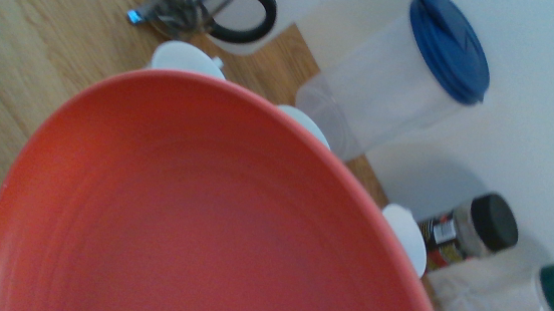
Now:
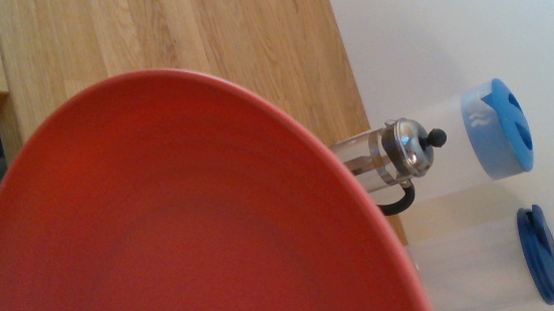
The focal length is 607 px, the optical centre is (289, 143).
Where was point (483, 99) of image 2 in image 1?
out of view
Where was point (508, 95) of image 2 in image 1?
out of view
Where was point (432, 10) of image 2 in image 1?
out of view
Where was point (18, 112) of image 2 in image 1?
out of view
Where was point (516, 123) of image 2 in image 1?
out of view
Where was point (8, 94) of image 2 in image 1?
out of view
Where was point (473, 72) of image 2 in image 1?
out of view
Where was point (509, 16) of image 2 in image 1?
out of view
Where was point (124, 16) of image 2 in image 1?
out of view
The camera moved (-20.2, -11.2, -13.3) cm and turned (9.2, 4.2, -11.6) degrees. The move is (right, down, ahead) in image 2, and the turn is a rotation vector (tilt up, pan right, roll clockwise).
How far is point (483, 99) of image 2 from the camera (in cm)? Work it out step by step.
Match in image 1: out of view, so can't triangulate
Depth ≈ 73.3 cm
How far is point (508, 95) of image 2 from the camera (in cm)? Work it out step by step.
Match in image 1: out of view, so can't triangulate
Depth ≈ 76.9 cm
